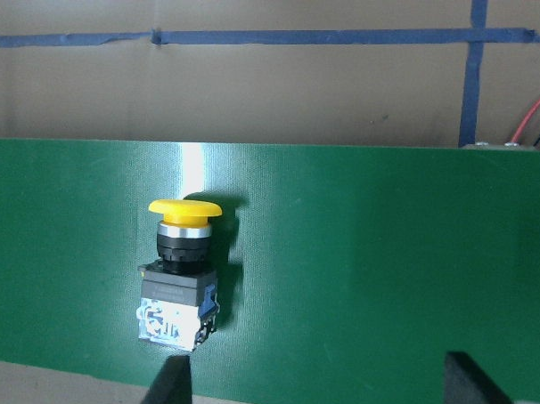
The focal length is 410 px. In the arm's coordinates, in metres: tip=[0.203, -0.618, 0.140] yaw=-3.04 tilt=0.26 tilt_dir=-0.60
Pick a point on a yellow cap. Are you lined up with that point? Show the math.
Yellow cap: at (190, 214)
Going straight down, the gripper lands at: (332, 323)
Gap right in the image ≈ -0.074 m
Gap up in the image ≈ 0.063 m
Image right, in the arm's axes = (cos(yaw), sin(yaw)) = (cos(-3.04), sin(-3.04)) = (-0.995, -0.101)
Image up, in the arm's axes = (-sin(yaw), cos(yaw)) = (0.101, -0.995)
Move = gap right × image right + gap up × image up = -0.074 × (-0.995, -0.101) + 0.063 × (0.101, -0.995) = (0.080, -0.055) m
New position = tip + move = (0.203, -0.618) + (0.080, -0.055) = (0.283, -0.673) m
Distance to move = √(0.080² + (-0.055)²) = 0.097 m
Lined up (within 0.02 m)? 0.097 ≥ 0.02, so no
